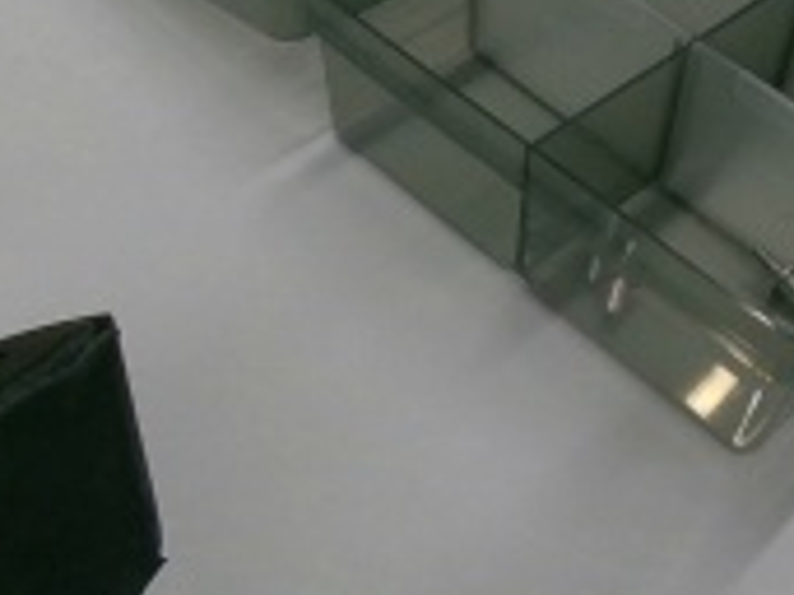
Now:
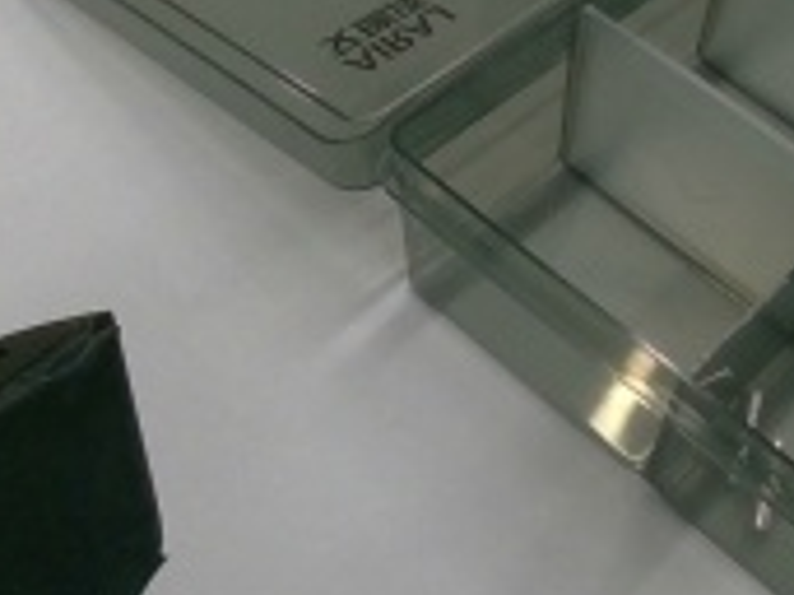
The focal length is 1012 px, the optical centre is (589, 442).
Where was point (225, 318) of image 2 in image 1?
[177, 151]
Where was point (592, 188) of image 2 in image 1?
[497, 71]
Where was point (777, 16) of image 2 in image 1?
out of view
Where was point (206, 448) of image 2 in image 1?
[154, 243]
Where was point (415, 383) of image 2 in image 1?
[333, 204]
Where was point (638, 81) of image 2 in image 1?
out of view
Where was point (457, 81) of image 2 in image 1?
out of view
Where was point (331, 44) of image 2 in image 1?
out of view
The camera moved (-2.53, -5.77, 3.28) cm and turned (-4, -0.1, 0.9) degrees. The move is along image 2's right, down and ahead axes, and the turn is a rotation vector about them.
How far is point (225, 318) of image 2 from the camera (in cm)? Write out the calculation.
Same point in image 1: (177, 151)
Lens distortion: small
Without the rotation = (177, 151) rotated by (4, 0.1, -0.9) degrees = (165, 80)
Parallax in y = 80 − 318 = -238 px
Pixels from centre = 80 − 442 = -362 px
Depth = (focal length × move down − pixels from centre × move ahead) ÷ parallax = (1012 × (-5.77) − (-362) × 3.28) ÷ (-238) = (-5839.24 − (-1187.36)) ÷ (-238) = -4651.88 ÷ (-238) = 19.5 cm
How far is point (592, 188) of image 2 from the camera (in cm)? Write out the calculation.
Same point in image 1: (497, 71)
Lens distortion: small
Without the rotation = (497, 71) rotated by (4, 0.1, -0.9) degrees = (490, -10)
Parallax in y = -10 − 188 = -198 px
Pixels from centre = -10 − 442 = -452 px
Depth = (focal length × move down − pixels from centre × move ahead) ÷ parallax = (1012 × (-5.77) − (-452) × 3.28) ÷ (-198) = (-5839.24 − (-1482.56)) ÷ (-198) = -4356.68 ÷ (-198) = 22.0 cm
